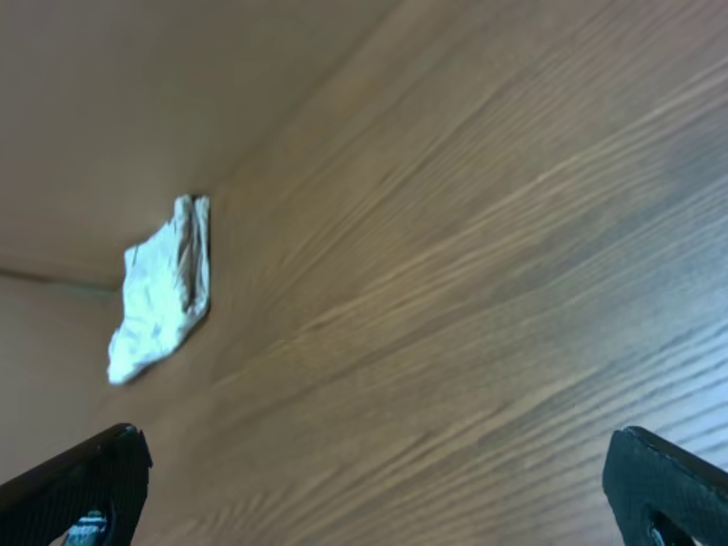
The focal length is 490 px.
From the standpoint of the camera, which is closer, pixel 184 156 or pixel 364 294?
pixel 364 294

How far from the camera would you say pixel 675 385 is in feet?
0.945

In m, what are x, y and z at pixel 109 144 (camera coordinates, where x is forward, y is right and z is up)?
(0.765, -0.392, 0.198)

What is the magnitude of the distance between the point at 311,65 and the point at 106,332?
0.748 meters

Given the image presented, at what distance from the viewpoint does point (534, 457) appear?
33.5 cm

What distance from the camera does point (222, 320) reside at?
717mm

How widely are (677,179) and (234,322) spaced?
0.552 m

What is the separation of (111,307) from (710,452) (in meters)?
1.136

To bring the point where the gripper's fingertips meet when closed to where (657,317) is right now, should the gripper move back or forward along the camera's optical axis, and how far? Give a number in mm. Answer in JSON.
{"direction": "forward", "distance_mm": 212}

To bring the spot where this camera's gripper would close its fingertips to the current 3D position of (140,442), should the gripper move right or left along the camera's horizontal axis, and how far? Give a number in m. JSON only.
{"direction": "left", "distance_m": 0.045}

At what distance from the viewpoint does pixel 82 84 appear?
671mm

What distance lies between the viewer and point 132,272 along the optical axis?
933mm

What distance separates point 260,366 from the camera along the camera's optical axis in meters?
0.609

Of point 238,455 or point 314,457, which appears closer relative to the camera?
point 314,457

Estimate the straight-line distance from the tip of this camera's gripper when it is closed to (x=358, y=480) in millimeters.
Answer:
379

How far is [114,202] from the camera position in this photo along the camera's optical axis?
0.875 m

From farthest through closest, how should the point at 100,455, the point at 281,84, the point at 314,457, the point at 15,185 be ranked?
1. the point at 15,185
2. the point at 281,84
3. the point at 314,457
4. the point at 100,455

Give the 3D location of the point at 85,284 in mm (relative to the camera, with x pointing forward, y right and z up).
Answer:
(1072, -600, -25)

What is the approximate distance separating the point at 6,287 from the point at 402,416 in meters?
0.952

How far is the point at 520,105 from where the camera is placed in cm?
44.2

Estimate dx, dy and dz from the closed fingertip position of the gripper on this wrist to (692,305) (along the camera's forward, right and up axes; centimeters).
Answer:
(20.0, 19.9, 1.4)

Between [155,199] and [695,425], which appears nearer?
[695,425]

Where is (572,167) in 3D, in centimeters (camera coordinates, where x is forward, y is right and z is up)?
(38.4, 16.5, 8.3)

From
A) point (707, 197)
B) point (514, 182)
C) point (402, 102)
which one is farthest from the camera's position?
point (402, 102)

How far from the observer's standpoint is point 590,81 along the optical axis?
15.60 inches

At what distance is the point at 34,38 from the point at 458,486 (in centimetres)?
70.0

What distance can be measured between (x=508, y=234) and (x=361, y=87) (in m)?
0.343
